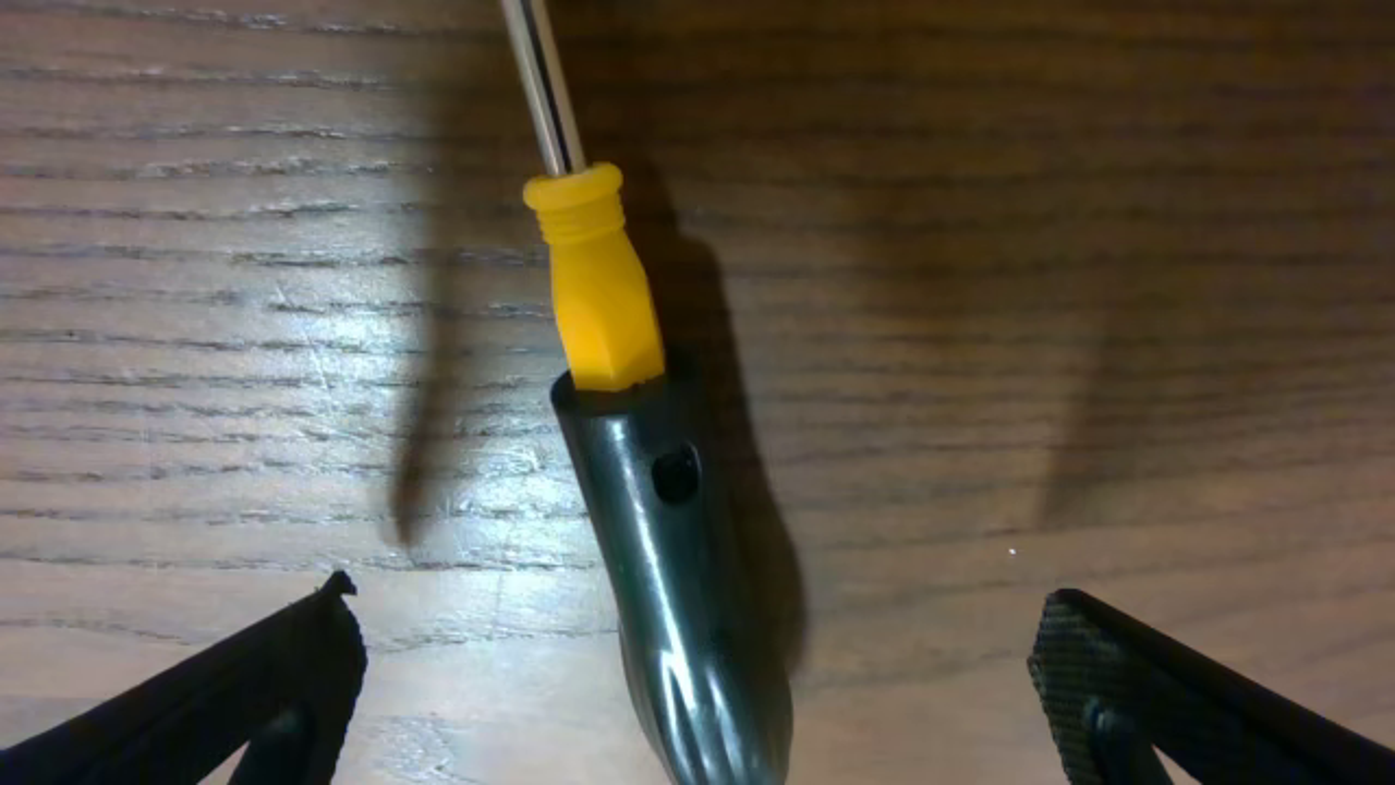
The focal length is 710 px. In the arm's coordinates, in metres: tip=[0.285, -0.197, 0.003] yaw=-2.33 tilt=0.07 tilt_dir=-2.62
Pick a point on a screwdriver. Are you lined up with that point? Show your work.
Screwdriver: at (705, 668)
Spot straight below the gripper: (689, 649)
Offset right in the image ~ 0.002 m
Offset up in the image ~ -0.002 m
Image right, in the arm's axes = (cos(yaw), sin(yaw)) = (cos(-2.33), sin(-2.33)) = (-0.688, -0.725)
Image up, in the arm's axes = (-sin(yaw), cos(yaw)) = (0.725, -0.688)
Move = offset right * image right + offset up * image up = 0.002 * (-0.688, -0.725) + (-0.002) * (0.725, -0.688) = (-0.003, 0.000) m
Target = tip + move = (0.285, -0.197) + (-0.003, 0.000) = (0.282, -0.197) m
Length of the move = sqrt((-0.003)**2 + 0.000**2) = 0.003 m
Lined up (within 0.02 m)? 0.003 < 0.02, so yes
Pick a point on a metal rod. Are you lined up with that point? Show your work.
Metal rod: at (550, 105)
Spot straight below the gripper: (689, 649)
Offset right in the image ~ -0.014 m
Offset up in the image ~ 0.067 m
Image right, in the arm's axes = (cos(yaw), sin(yaw)) = (cos(-2.33), sin(-2.33)) = (-0.688, -0.725)
Image up, in the arm's axes = (-sin(yaw), cos(yaw)) = (0.725, -0.688)
Move = offset right * image right + offset up * image up = -0.014 * (-0.688, -0.725) + 0.067 * (0.725, -0.688) = (0.058, -0.036) m
Target = tip + move = (0.285, -0.197) + (0.058, -0.036) = (0.343, -0.233) m
Length of the move = sqrt(0.058**2 + (-0.036)**2) = 0.068 m
Lined up (within 0.02 m)? 0.068 >= 0.02, so no
